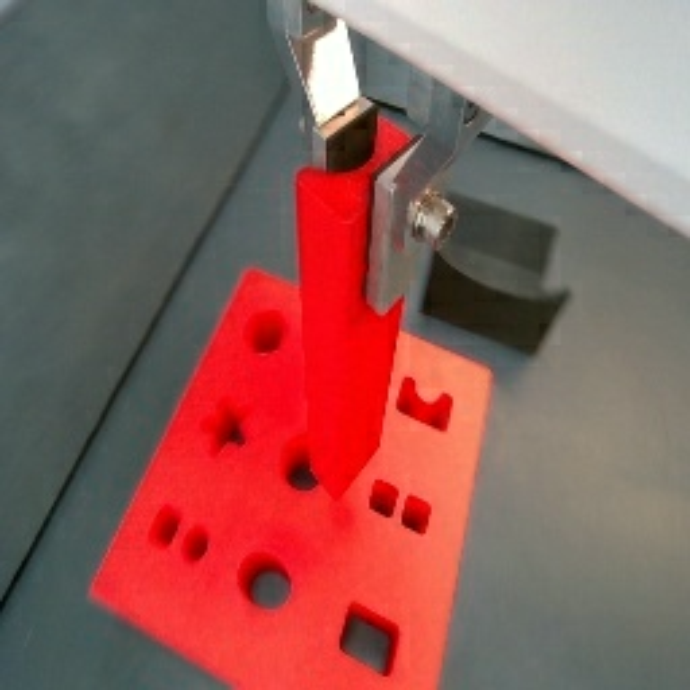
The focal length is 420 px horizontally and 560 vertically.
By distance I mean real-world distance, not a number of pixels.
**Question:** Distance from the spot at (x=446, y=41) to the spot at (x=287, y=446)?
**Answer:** About 279 mm, straight-line.

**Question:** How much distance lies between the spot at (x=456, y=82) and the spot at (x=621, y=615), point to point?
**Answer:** Estimated: 371 mm.

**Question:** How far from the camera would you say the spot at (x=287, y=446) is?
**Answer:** I'd estimate 326 mm.

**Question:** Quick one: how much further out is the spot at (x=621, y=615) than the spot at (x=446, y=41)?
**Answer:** by 252 mm

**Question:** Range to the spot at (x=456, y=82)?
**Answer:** That's 72 mm.

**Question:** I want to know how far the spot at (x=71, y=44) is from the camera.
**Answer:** The depth is 327 mm.

